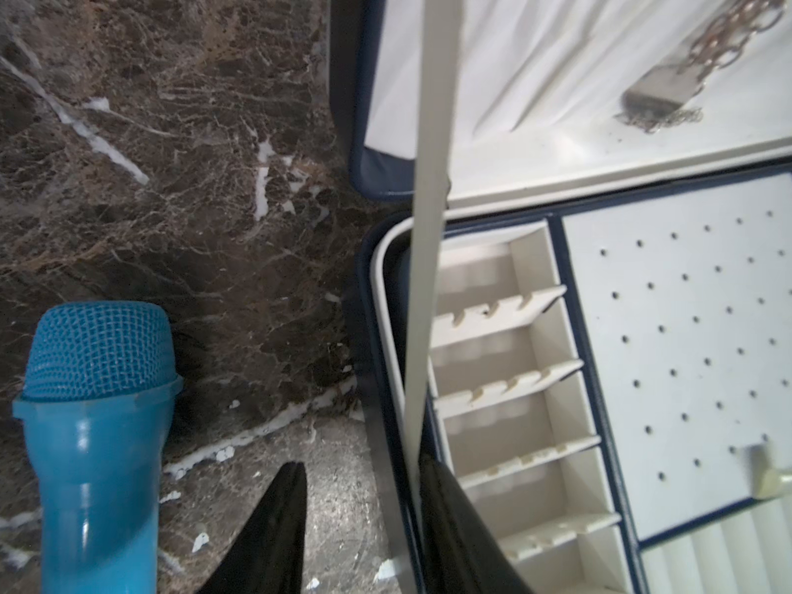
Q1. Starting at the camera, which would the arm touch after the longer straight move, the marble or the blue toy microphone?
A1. the marble

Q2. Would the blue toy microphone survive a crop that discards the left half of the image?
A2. no

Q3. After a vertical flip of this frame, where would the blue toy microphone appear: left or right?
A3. left

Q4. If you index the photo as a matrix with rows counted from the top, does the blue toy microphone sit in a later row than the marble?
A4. yes

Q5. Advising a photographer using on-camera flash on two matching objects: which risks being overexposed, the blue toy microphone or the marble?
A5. the blue toy microphone

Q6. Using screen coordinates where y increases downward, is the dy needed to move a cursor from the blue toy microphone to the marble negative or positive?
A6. negative

